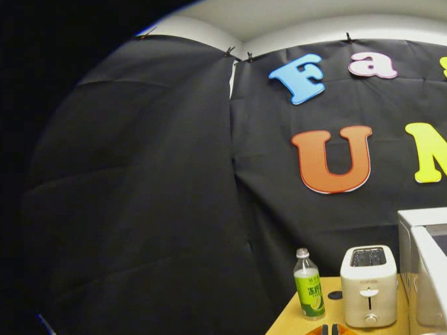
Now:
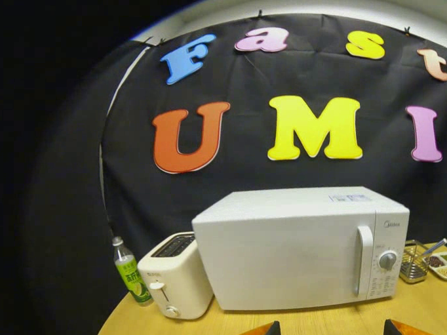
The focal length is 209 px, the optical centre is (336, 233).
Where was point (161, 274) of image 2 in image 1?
[378, 281]
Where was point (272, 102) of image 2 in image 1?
[407, 129]
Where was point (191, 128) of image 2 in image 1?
[337, 150]
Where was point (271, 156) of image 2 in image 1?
[418, 179]
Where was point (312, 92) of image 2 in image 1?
[437, 120]
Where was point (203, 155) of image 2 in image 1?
[356, 177]
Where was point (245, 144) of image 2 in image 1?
[390, 167]
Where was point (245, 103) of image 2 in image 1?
[383, 129]
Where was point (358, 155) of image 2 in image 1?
out of view
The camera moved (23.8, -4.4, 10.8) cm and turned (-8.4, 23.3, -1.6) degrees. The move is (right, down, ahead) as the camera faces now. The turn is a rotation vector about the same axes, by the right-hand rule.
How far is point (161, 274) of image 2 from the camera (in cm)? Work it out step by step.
Same point in image 1: (378, 281)
Lens distortion: too large to triangulate
Estimated depth ≈ 28.3 cm
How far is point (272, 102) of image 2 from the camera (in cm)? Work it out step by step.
Same point in image 1: (407, 129)
Lens distortion: too large to triangulate
Estimated depth ≈ 57.2 cm
